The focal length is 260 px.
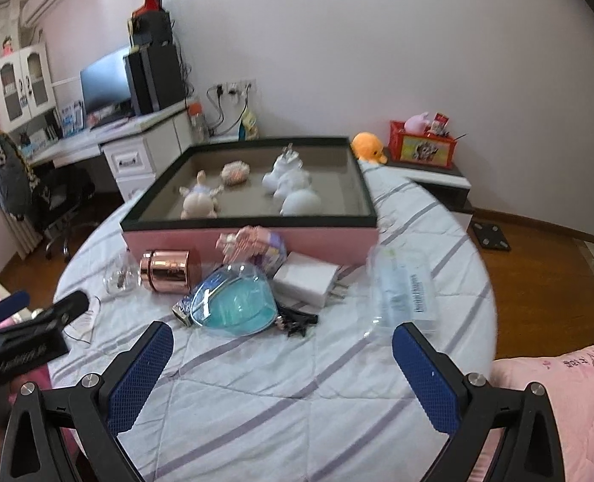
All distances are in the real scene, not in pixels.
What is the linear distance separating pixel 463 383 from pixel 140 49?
4.846 ft

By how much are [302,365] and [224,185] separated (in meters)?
0.31

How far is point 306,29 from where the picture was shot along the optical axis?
1020 mm

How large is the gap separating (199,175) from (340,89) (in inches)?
46.70

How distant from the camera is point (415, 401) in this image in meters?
0.15

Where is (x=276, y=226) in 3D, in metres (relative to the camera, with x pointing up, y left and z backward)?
(0.013, 0.018, -0.243)

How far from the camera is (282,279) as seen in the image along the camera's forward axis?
0.23 metres

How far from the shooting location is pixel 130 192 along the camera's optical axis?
1.15m

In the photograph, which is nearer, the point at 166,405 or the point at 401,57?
the point at 166,405

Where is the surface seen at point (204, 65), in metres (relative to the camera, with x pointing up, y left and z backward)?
(1.009, 0.505, -1.185)

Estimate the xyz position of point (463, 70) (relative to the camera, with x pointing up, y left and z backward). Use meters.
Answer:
(0.932, -0.921, -0.985)

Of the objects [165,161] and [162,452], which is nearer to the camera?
[162,452]

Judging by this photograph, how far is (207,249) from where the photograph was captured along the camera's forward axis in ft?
0.86

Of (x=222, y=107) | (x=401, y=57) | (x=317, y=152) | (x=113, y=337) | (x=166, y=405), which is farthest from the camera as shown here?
(x=222, y=107)

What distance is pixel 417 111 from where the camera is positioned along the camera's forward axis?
1210 millimetres

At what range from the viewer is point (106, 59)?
0.99 metres

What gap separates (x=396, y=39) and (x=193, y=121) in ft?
3.92

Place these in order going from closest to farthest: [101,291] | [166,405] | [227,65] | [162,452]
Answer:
[162,452] < [166,405] < [101,291] < [227,65]

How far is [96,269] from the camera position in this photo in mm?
268

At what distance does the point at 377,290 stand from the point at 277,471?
158 millimetres

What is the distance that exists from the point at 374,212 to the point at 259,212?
0.16 metres

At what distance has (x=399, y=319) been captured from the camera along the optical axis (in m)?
0.18

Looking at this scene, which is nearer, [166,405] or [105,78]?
[166,405]
